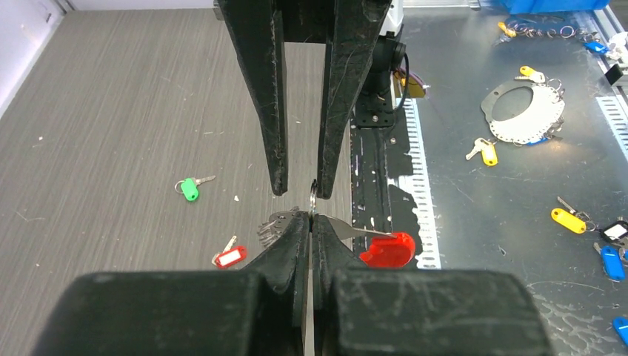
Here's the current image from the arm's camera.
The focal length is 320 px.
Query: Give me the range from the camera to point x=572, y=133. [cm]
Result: 56.4 cm
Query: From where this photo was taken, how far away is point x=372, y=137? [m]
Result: 0.578 m
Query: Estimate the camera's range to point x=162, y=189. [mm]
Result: 548 mm
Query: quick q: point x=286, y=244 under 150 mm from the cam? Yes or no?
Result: yes
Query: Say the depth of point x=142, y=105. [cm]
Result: 64.1 cm
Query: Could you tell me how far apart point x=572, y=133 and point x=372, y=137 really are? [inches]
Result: 14.0 in
